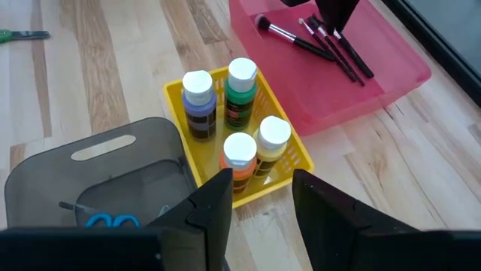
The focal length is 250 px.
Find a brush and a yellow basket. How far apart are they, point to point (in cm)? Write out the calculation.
Brush: pixel (264, 25), depth ~ 39.1 cm
Yellow basket: pixel (203, 151), depth ~ 30.0 cm
Difference in the image plane ~ 21.4 cm
Depth difference = 39.1 - 30.0 = 9.1 cm
Straight-line distance = sqrt(difference in the image plane**2 + depth difference**2) = sqrt(21.4**2 + 9.1**2) = 23.3 cm
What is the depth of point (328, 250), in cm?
7.1
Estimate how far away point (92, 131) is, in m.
0.302
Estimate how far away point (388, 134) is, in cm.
33.7
